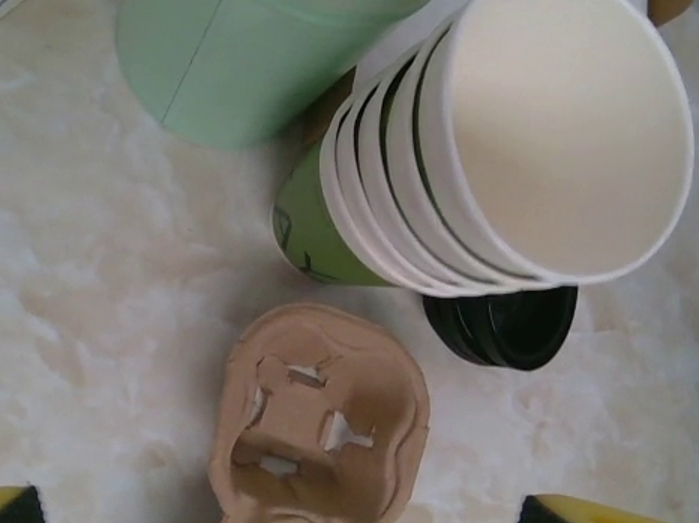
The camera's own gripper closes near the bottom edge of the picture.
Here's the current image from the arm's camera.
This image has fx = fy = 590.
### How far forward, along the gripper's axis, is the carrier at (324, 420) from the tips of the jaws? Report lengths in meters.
Still 0.188 m.

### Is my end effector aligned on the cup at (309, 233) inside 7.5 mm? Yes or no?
no

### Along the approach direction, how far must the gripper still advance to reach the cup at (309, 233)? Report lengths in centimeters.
Roughly 17.6 cm.

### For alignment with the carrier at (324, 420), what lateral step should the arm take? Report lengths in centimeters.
Looks like 2.3 cm to the right.

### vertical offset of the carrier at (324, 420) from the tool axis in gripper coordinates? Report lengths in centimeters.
It's 12.2 cm down in the gripper's frame.

